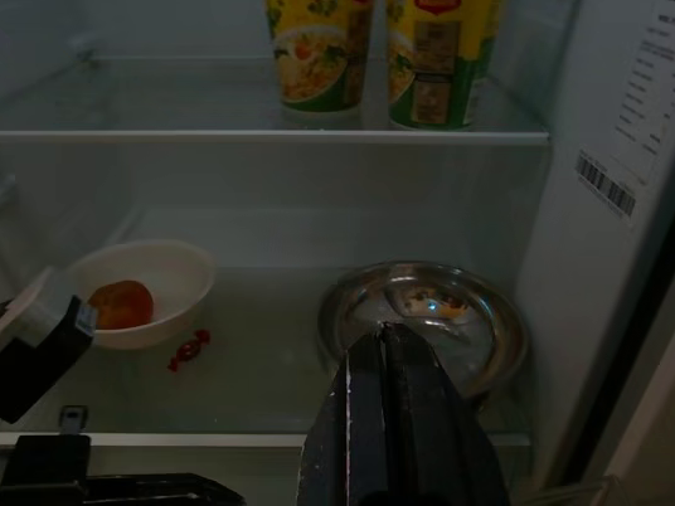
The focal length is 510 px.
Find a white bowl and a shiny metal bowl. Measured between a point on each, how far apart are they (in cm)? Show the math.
White bowl: pixel (176, 269), depth: about 53.1 cm
Shiny metal bowl: pixel (476, 332), depth: about 40.8 cm
Offset in the image plane: about 28.2 cm
Depth offset = 53.1 - 40.8 = 12.3 cm
Distance = sqrt(offset in the image plane^2 + depth offset^2) = sqrt(28.2^2 + 12.3^2) = 30.8 cm
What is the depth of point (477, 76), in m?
0.325
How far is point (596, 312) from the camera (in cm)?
30.2
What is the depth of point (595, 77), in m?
0.293
